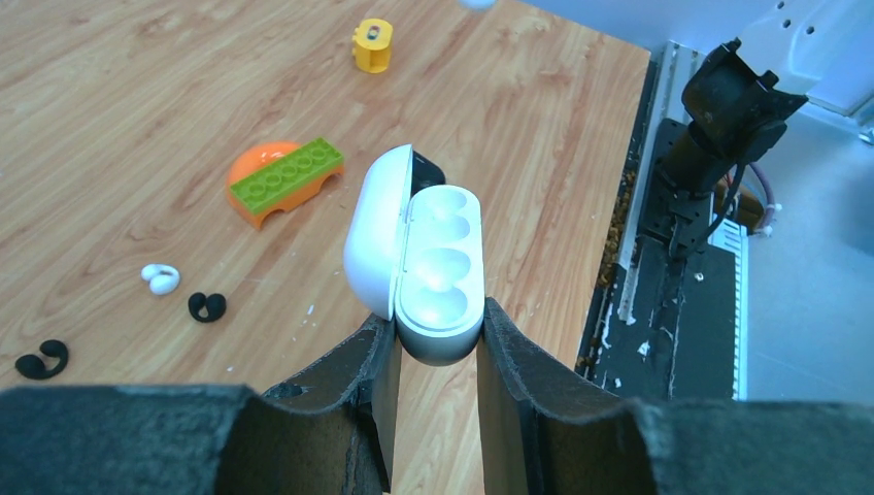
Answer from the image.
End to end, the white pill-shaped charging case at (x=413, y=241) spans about 63 mm.
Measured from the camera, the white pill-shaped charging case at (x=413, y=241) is 130 mm away.
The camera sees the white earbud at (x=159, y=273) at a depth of 337 mm.
